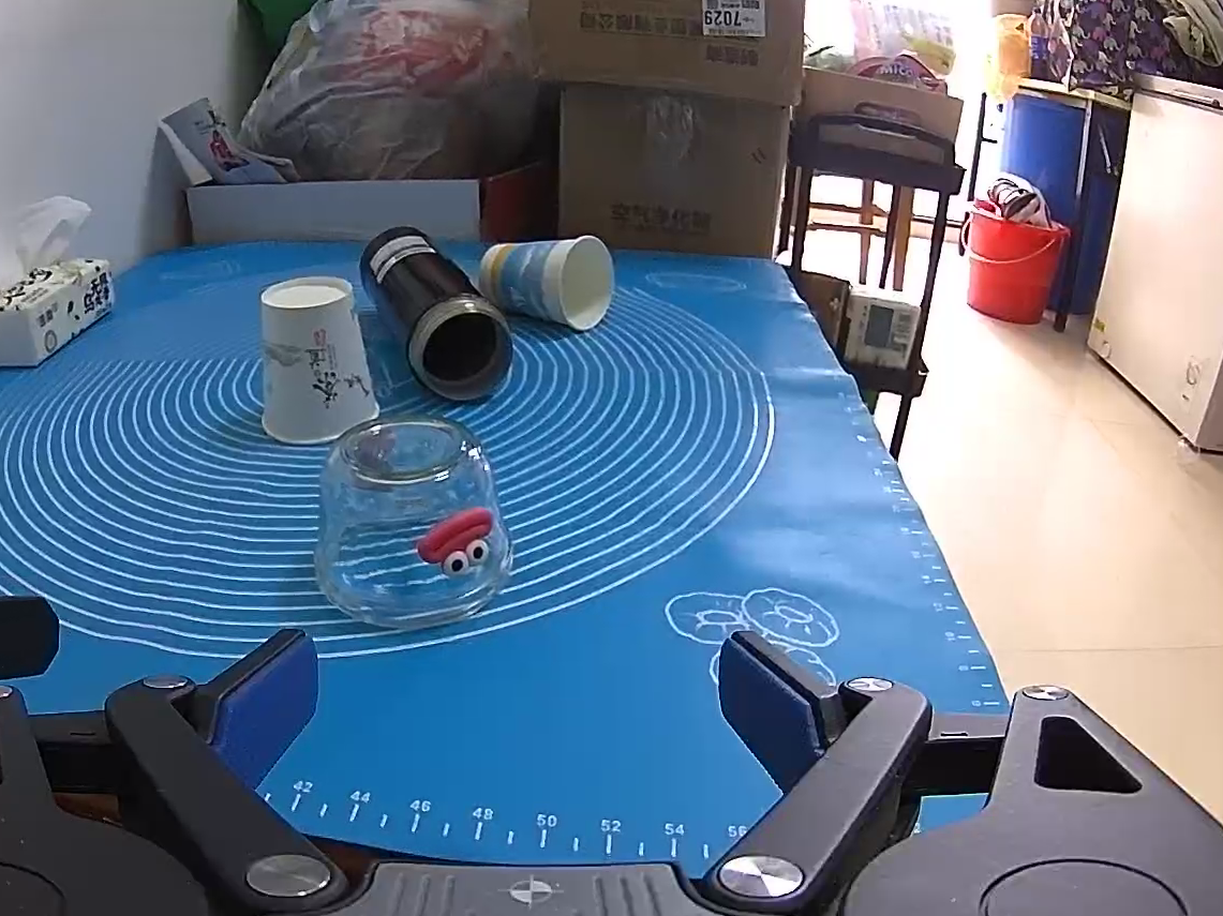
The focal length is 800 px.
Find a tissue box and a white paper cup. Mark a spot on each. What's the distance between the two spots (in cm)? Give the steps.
Tissue box: at (12, 328), depth ≈ 52.1 cm
White paper cup: at (316, 386), depth ≈ 42.1 cm
Offset in the image plane ≈ 29.4 cm
Depth offset = 52.1 − 42.1 = 10.0 cm
Total distance = √(offset in the image plane² + depth offset²) = √(29.4² + 10.0²) = 31.1 cm
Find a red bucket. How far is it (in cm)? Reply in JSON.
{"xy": [1013, 259], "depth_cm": 198.9}
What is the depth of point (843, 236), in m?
2.134
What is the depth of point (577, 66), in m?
0.697
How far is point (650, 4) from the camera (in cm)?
64.9
